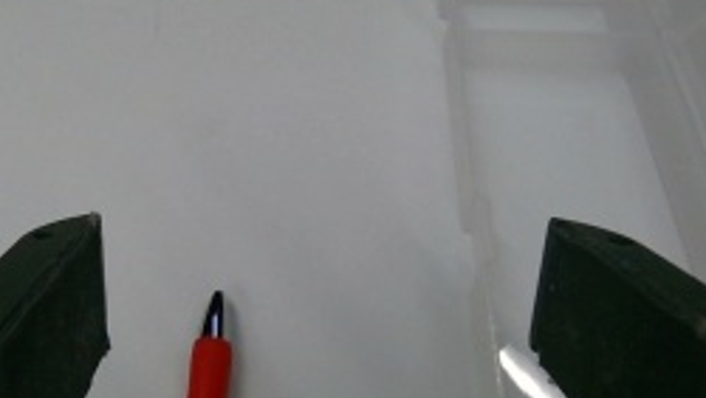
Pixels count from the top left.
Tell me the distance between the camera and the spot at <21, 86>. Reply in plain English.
The range from the camera to the spot at <21, 86> is 228 mm.
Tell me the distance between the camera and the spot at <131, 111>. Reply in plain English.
The range from the camera to the spot at <131, 111> is 224 mm.
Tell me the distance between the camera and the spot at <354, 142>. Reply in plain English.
The range from the camera to the spot at <354, 142> is 223 mm.
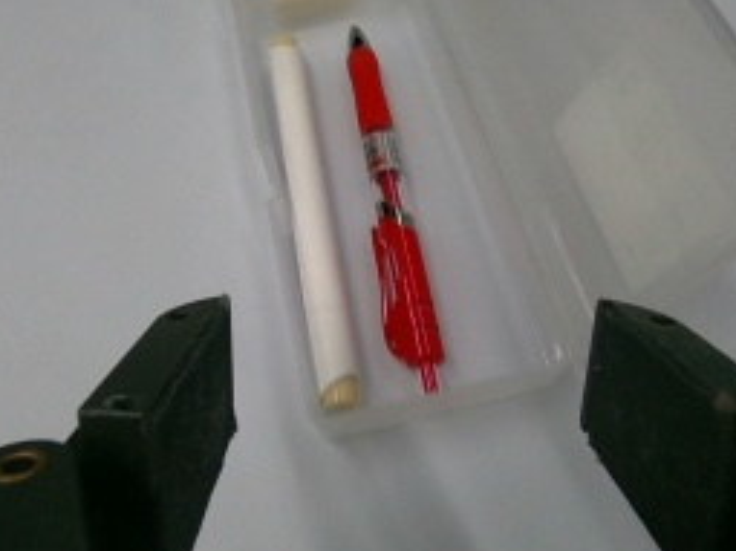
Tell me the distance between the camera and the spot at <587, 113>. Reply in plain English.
The range from the camera to the spot at <587, 113> is 163 mm.
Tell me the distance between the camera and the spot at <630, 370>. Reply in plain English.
The range from the camera to the spot at <630, 370> is 88 mm.
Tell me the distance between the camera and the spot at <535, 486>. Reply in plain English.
The range from the camera to the spot at <535, 486> is 167 mm.
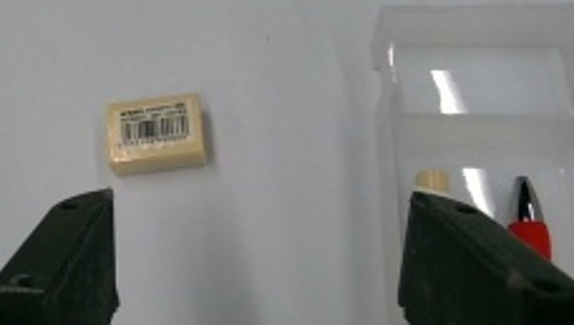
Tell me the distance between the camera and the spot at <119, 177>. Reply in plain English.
The range from the camera to the spot at <119, 177> is 186 mm.
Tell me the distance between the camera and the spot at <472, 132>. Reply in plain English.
The range from the camera to the spot at <472, 132> is 199 mm.
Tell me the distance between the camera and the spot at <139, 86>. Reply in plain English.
The range from the camera to the spot at <139, 86> is 201 mm.
